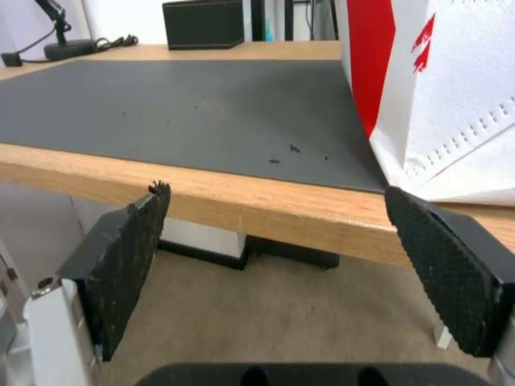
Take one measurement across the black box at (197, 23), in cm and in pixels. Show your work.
Actual size: about 22.9 cm
Opposite edges: (165, 25), (242, 22)
Size in the image = sqrt((242 - 165)^2 + (25 - 22)^2) = 77 px
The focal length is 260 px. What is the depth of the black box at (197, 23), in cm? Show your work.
Depth = focal length * actual size / size in the image = 260 * 22.9 / 77 = 77.3 cm
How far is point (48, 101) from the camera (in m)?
0.480
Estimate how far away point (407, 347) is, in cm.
104.9
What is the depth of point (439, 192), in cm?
18.5
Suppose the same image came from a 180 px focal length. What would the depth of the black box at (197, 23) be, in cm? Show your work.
Depth = focal length * actual size / size in the image = 180 * 22.9 / 77 = 53.5 cm
